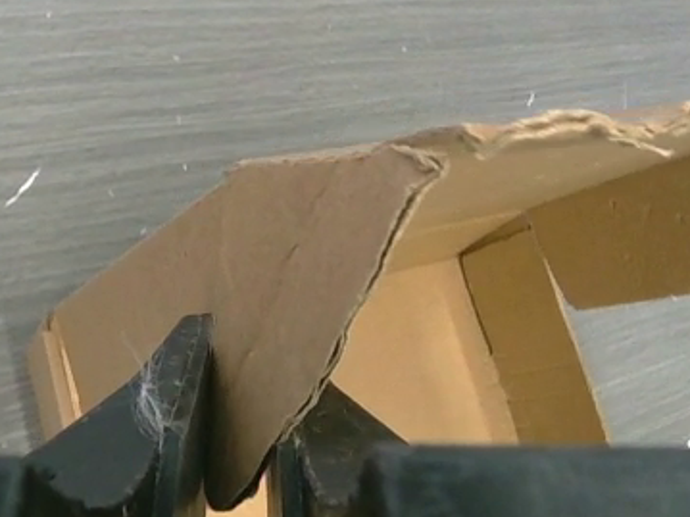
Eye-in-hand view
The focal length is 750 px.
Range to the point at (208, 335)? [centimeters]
13.1 centimeters
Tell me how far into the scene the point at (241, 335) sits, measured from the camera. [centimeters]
12.0 centimeters
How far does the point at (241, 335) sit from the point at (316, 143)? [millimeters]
320 millimeters
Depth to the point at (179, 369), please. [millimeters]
113 millimeters
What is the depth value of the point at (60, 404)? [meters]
0.285 meters
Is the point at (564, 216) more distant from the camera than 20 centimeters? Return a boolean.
True
